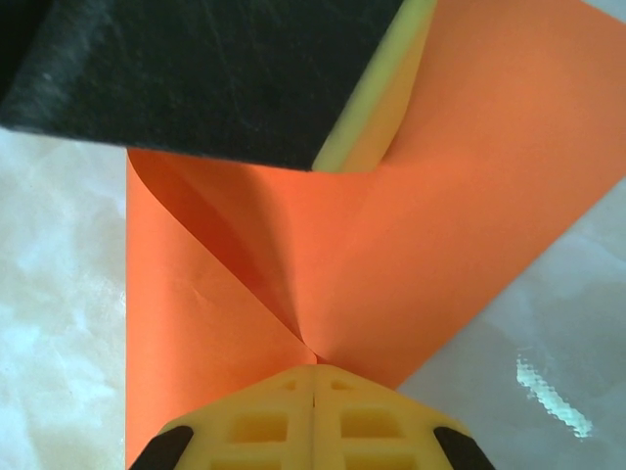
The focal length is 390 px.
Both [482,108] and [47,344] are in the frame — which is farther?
[47,344]

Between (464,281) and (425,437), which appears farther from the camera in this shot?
(464,281)

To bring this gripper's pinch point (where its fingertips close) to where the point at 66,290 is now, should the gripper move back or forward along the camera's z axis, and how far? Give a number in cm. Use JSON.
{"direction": "forward", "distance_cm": 2.2}

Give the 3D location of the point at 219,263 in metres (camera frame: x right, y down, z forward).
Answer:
(-0.025, 0.007, 0.103)

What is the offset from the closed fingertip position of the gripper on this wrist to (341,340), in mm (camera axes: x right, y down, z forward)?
(7, -10, 3)

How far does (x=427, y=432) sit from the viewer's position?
0.202 ft

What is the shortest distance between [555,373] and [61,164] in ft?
0.474

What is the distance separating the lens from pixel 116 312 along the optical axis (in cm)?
11.2

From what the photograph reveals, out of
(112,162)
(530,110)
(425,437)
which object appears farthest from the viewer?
(112,162)

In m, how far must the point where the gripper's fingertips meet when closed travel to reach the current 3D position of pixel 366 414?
0.025

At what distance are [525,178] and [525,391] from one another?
0.160ft

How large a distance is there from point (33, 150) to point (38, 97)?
100 mm

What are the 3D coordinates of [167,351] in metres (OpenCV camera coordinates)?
(-0.039, 0.030, 0.102)

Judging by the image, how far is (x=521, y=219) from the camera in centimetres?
8.8

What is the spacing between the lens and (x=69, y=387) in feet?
0.377

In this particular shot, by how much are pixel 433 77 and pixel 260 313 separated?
0.072 m

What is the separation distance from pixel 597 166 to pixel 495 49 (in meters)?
0.035

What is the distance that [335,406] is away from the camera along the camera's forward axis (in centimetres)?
7.0

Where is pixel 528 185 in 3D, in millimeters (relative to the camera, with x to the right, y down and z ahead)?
(49, -12, 87)

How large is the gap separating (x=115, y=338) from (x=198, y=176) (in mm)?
53

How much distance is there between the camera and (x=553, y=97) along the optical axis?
0.086 m

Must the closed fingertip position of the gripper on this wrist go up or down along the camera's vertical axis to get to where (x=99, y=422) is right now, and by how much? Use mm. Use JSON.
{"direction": "down", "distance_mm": 19}

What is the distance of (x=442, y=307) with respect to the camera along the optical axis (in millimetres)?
92

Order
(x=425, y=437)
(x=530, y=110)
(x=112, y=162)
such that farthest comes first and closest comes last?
(x=112, y=162) → (x=530, y=110) → (x=425, y=437)

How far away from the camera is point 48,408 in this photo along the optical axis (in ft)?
0.383

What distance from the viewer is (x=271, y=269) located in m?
0.102
